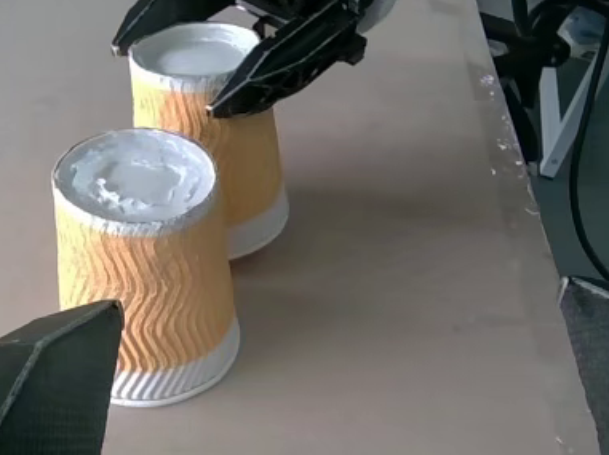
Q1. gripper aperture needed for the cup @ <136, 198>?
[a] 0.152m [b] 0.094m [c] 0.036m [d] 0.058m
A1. [d] 0.058m

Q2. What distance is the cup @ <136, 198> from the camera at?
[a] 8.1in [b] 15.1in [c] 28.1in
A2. [a] 8.1in

